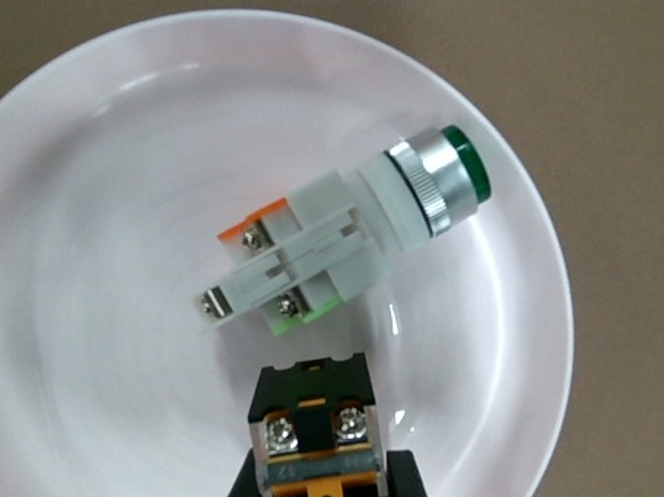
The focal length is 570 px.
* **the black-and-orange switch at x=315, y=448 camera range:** 12.1 cm
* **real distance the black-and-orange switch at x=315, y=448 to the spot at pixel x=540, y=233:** 8.7 cm
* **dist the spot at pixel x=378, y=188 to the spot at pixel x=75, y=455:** 12.3 cm
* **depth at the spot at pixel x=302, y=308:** 13.7 cm
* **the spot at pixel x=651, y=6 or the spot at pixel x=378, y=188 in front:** the spot at pixel x=378, y=188
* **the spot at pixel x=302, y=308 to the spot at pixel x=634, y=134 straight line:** 11.9 cm
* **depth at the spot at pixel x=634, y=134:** 17.3 cm
